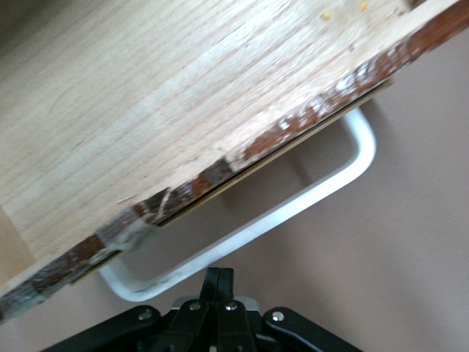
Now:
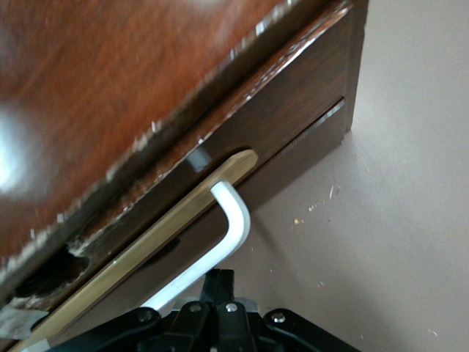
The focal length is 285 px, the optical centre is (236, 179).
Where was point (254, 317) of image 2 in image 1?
on the gripper
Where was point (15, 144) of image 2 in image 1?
out of view
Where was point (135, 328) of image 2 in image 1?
on the gripper
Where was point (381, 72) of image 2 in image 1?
out of view
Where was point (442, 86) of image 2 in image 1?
out of view
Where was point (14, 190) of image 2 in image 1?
out of view
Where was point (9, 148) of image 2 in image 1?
out of view
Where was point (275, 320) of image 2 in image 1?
on the gripper
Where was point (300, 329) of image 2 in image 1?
on the gripper
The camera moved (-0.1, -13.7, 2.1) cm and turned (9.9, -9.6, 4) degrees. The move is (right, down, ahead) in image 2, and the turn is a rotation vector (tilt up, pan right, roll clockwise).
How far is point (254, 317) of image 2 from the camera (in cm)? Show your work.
In image 1: it moves with the camera, so can't triangulate
Depth by eye ~ 11.8 cm
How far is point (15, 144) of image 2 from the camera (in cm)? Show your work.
In image 1: out of view, so can't triangulate
Depth by eye ~ 11.3 cm
